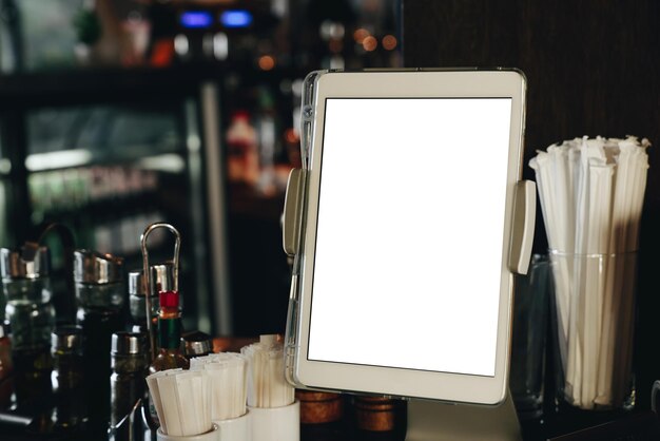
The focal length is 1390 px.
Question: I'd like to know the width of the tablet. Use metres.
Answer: around 0.185m

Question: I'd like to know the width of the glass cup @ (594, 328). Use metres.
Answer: around 0.065m

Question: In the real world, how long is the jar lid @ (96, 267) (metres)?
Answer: around 0.043m

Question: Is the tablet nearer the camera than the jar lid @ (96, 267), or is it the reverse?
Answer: the tablet

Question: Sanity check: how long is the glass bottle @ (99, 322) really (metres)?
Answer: around 0.161m

